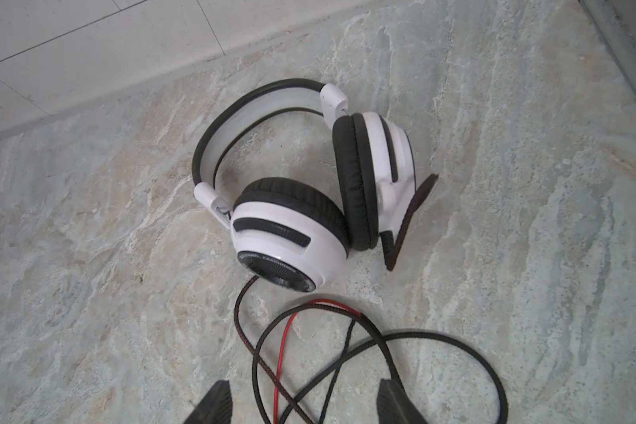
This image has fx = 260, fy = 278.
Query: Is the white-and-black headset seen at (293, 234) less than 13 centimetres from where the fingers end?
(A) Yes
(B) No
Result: A
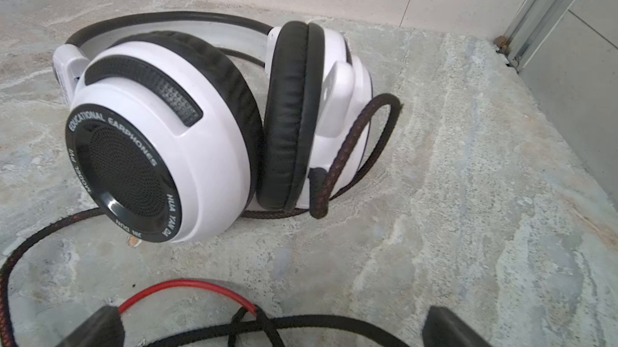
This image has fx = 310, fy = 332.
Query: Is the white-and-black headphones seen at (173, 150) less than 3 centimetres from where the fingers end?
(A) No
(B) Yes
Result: A
